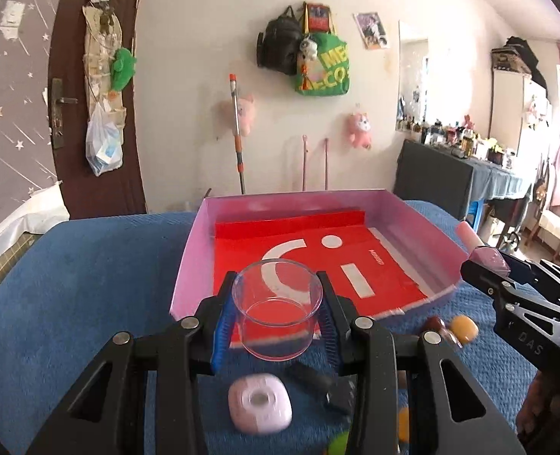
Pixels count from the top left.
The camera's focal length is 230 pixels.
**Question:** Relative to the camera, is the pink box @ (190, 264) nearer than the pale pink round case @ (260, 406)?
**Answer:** No

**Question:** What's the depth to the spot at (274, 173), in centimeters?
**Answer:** Around 145.3 cm

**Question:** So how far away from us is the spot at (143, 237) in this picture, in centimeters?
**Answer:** Around 35.7 cm

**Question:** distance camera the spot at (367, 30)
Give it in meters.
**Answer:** Around 1.049 m

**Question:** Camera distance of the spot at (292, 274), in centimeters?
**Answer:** Around 11.7 cm

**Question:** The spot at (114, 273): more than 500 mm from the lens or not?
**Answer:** No

